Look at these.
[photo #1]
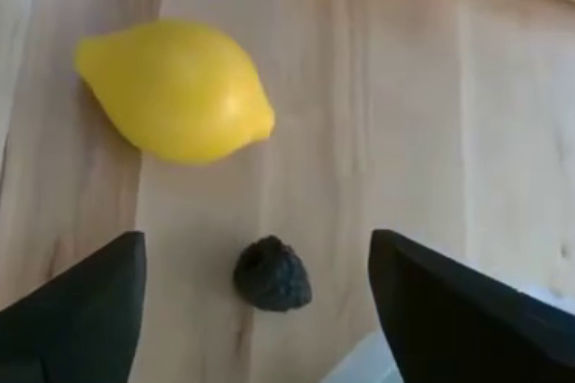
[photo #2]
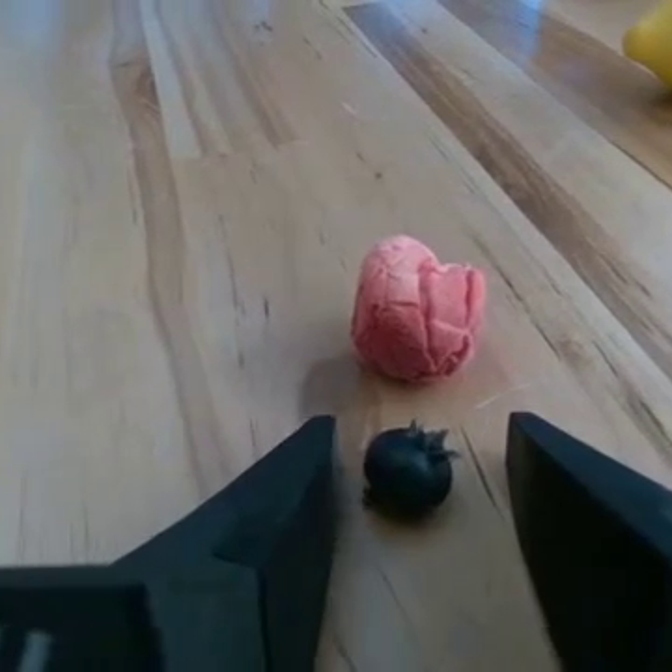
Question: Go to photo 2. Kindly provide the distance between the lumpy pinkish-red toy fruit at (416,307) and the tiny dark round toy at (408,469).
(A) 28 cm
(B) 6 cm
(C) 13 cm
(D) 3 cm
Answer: D

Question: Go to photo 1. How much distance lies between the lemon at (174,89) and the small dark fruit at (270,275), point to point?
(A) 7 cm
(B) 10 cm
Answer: A

